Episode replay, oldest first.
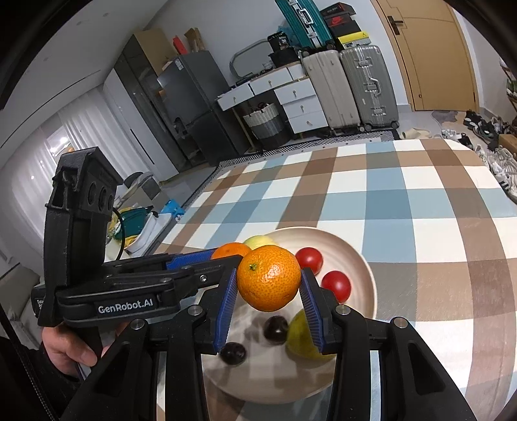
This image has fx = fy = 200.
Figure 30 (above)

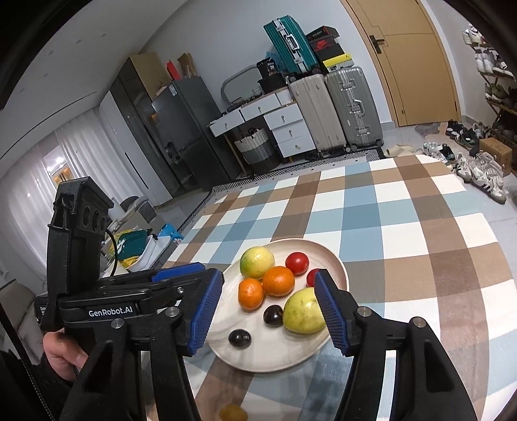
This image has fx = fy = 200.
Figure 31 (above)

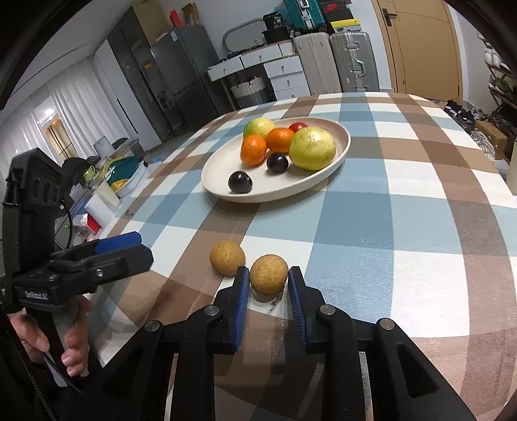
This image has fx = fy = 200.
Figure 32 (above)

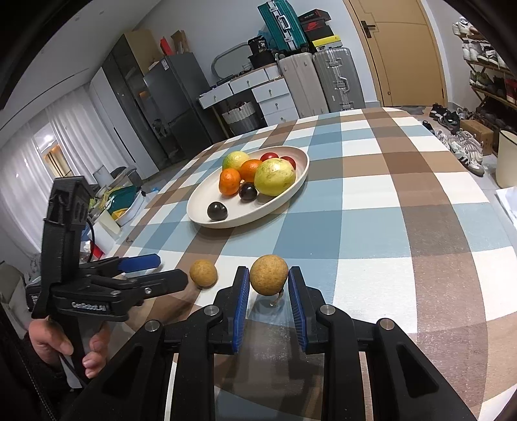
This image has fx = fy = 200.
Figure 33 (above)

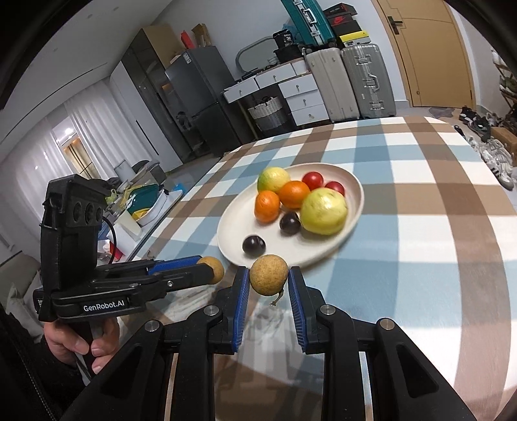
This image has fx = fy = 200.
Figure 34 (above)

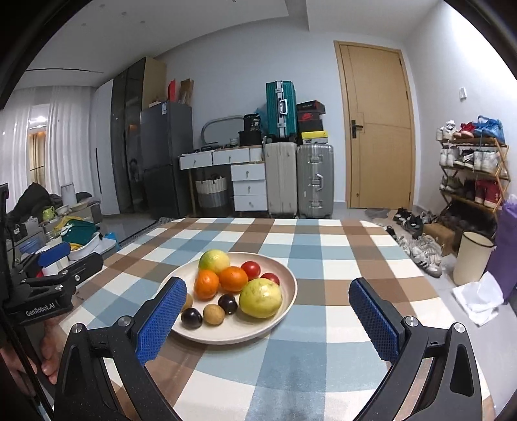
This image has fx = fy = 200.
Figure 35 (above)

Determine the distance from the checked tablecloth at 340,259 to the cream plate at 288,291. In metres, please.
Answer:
They're about 0.15 m apart.
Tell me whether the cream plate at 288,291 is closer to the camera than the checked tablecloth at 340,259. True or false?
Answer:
True
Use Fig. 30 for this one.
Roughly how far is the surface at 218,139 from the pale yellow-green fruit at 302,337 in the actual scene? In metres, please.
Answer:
2.30 m
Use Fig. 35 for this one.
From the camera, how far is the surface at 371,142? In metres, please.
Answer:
1.97 m or so.
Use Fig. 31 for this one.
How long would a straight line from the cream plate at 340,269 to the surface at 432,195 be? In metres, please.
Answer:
They're about 0.23 m apart.
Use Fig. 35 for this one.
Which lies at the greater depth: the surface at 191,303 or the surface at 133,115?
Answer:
The surface at 133,115 is the more distant one.
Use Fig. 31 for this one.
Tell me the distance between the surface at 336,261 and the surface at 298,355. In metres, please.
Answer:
approx 0.12 m
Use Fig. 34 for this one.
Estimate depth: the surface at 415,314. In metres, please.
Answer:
That's 0.12 m.
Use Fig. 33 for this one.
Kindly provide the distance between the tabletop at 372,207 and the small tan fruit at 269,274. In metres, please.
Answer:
~0.14 m
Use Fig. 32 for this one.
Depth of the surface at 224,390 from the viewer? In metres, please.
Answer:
About 0.10 m from the camera.
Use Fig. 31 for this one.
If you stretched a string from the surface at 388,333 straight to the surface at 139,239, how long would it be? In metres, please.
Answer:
I get 0.99 m.
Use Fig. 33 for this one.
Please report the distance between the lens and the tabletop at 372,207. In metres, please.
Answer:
It's 0.19 m away.
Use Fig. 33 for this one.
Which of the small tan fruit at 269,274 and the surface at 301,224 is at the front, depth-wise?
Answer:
The small tan fruit at 269,274 is closer to the camera.
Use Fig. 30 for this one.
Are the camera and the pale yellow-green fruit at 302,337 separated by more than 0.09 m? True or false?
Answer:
True
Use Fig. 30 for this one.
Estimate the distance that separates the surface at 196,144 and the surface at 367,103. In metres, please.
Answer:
Around 2.15 m.
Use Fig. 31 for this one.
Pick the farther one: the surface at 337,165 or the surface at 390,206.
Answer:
The surface at 337,165 is the farther one.
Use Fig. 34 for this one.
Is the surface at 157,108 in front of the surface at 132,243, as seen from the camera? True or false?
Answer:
False
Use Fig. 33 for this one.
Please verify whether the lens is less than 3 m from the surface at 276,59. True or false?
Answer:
True
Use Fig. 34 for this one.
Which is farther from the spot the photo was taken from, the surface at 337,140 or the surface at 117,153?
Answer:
That's the surface at 117,153.
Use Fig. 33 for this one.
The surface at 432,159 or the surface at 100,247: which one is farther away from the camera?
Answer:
I'd go with the surface at 100,247.
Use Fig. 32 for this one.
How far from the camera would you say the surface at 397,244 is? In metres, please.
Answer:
0.13 m.
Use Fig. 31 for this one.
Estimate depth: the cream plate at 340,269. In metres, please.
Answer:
Maybe 0.22 m.
